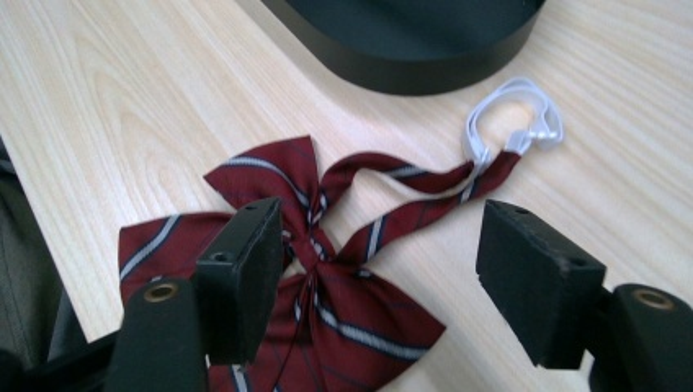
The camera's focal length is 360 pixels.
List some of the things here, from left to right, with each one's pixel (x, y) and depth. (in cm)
1. red striped bow tie: [335, 324]; 15.4 cm
2. black tray: [389, 46]; 21.8 cm

